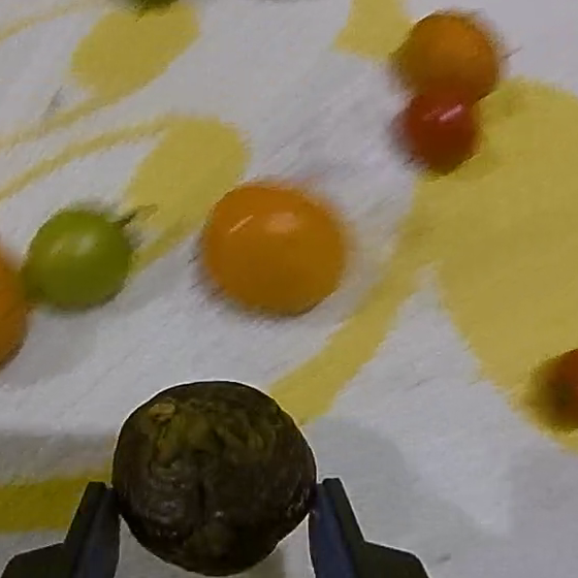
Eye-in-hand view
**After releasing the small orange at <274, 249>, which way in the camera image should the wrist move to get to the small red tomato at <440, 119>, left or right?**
right

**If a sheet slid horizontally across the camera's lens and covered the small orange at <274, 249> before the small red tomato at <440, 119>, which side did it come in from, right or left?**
left

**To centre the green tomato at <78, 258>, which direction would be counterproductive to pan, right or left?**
right

